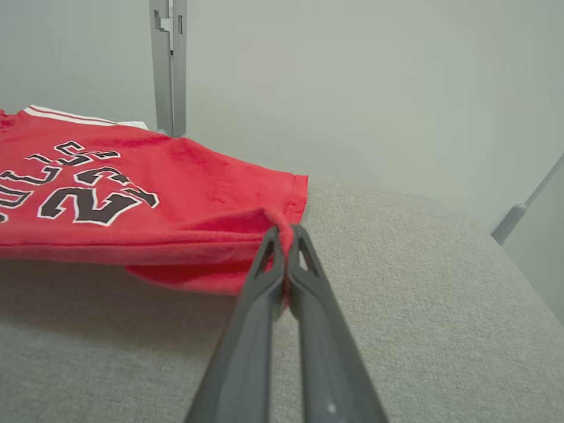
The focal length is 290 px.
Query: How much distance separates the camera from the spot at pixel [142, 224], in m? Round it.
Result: 0.23
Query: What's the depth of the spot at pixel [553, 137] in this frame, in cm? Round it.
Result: 70
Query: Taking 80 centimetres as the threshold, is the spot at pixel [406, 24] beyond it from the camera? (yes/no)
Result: no
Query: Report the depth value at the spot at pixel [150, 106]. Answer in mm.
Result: 709
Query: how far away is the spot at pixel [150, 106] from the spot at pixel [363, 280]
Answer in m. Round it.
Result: 0.68
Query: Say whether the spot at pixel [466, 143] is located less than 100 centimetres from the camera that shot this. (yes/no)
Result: yes
